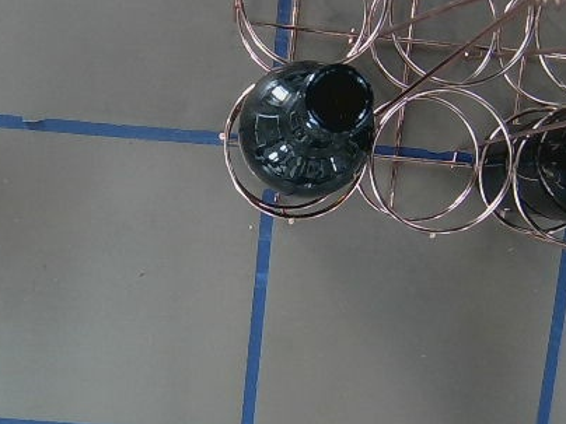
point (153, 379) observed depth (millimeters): 509
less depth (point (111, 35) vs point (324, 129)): point (324, 129)
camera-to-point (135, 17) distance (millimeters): 478
